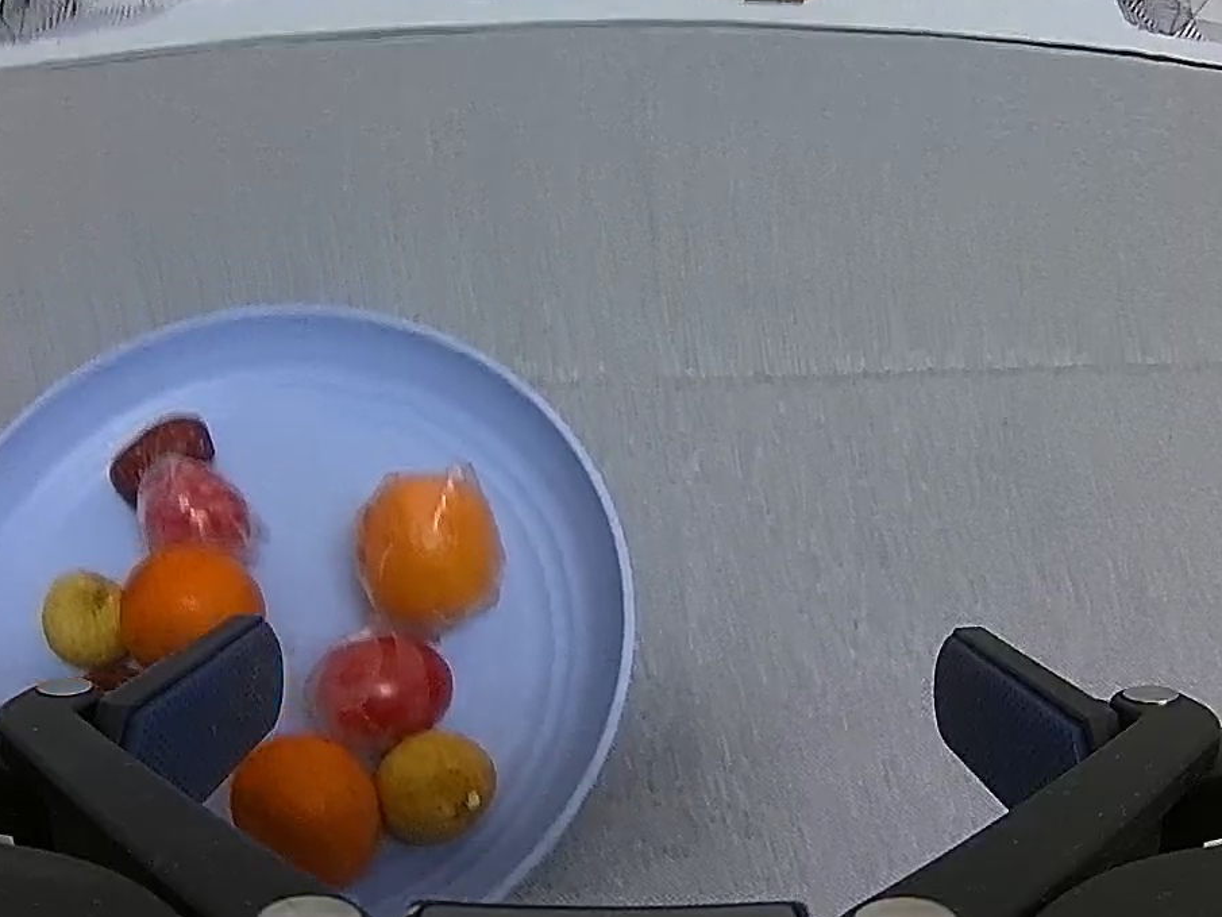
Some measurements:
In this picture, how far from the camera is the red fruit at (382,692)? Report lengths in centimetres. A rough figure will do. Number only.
22
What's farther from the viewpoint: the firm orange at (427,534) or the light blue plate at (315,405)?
light blue plate
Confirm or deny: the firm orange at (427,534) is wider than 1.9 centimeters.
Yep
